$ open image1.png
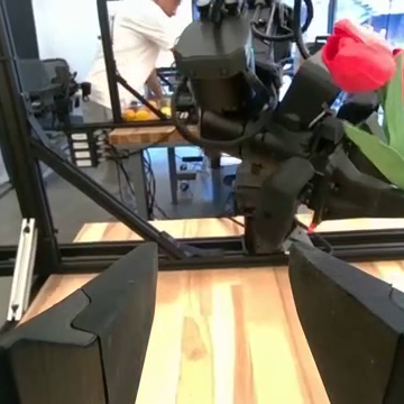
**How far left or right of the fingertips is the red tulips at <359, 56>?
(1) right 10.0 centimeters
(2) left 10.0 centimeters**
1

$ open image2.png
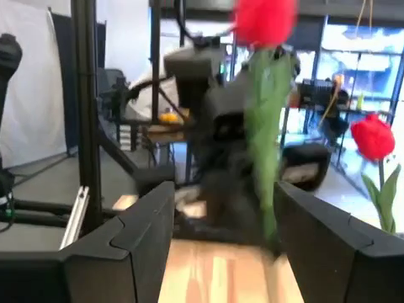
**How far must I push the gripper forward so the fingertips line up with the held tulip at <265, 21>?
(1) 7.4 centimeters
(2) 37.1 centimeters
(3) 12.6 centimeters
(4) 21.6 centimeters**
1

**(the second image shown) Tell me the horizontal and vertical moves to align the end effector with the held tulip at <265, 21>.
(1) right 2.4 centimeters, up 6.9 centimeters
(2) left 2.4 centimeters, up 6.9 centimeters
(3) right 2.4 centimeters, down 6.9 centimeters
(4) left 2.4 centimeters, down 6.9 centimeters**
1

